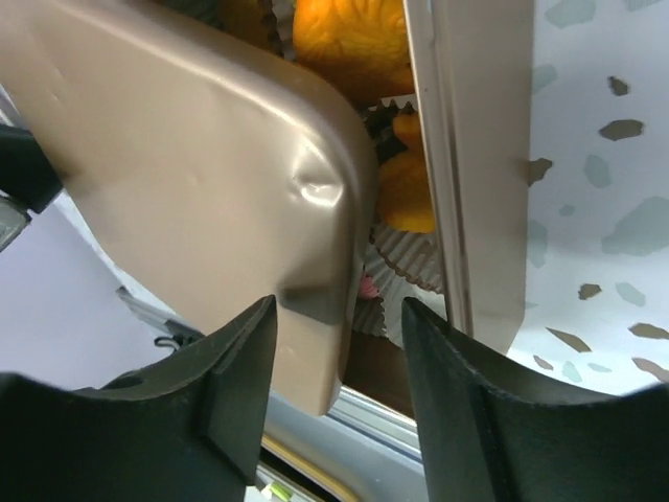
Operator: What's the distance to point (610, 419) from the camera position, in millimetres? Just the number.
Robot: 41
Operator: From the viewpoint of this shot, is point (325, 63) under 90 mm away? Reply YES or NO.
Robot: NO
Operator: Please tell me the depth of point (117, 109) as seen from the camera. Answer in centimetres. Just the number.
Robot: 13.0
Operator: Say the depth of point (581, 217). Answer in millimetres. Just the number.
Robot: 137
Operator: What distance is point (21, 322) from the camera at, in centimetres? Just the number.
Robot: 66.5
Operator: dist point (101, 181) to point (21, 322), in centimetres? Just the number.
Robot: 65.2
